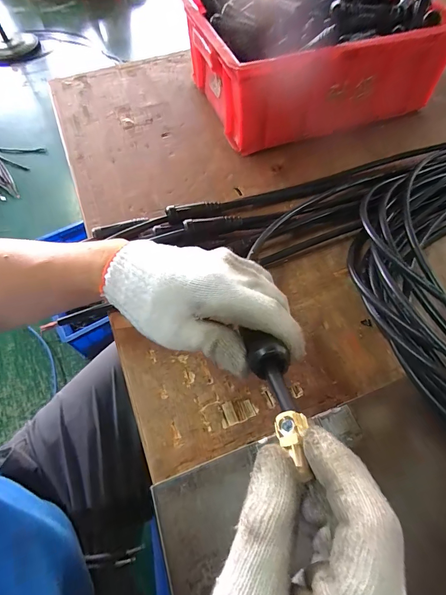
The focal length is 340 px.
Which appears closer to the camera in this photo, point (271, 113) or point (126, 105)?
point (271, 113)

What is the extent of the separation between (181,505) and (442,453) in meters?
0.253

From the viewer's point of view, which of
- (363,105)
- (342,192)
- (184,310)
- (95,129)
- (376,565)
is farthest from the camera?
(95,129)

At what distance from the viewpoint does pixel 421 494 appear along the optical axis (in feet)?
0.985

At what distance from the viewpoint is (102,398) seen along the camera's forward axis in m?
0.470

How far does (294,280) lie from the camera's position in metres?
0.437

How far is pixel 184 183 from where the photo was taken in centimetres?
54.2

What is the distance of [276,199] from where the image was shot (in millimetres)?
506

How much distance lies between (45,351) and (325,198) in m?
1.134

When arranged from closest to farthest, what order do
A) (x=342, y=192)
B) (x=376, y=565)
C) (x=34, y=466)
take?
(x=376, y=565), (x=34, y=466), (x=342, y=192)

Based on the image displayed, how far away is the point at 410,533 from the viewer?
0.929ft

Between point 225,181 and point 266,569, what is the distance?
503 millimetres

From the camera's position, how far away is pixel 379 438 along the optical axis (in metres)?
0.326

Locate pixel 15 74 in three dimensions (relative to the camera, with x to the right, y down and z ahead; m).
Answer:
(-1.355, -1.462, 2.217)

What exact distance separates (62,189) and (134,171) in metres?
1.456

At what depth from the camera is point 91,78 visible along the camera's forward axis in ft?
2.364

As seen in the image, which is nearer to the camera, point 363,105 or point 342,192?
point 342,192

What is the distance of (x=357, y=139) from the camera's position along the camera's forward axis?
576mm

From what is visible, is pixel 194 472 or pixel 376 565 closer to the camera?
pixel 376 565

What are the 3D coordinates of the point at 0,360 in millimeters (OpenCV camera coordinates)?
(-798, 224, 1241)

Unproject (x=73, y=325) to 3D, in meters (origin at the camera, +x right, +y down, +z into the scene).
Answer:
(-0.529, 0.099, 1.211)

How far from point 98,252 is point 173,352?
0.534ft

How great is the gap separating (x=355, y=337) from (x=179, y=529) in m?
0.269
